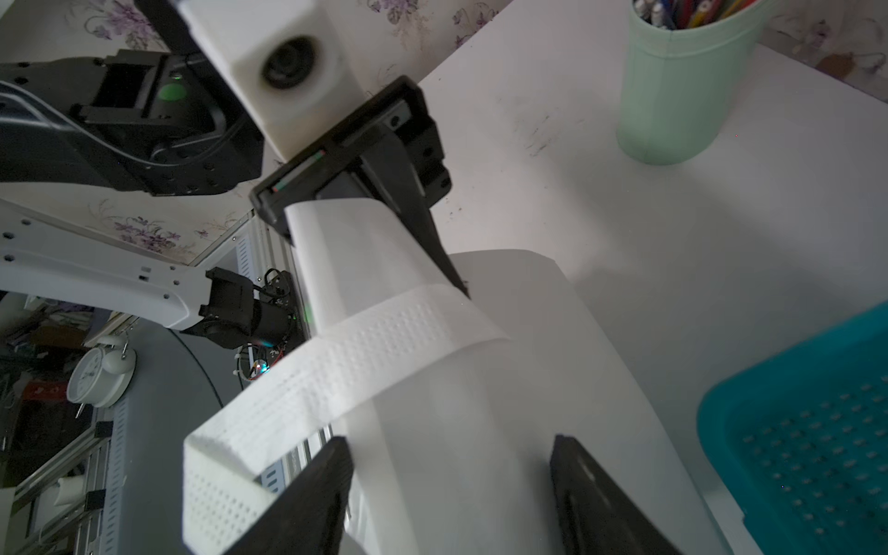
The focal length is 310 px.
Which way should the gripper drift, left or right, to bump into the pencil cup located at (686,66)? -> right
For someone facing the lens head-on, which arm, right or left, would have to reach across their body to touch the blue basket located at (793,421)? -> right
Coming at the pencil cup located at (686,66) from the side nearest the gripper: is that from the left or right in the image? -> left
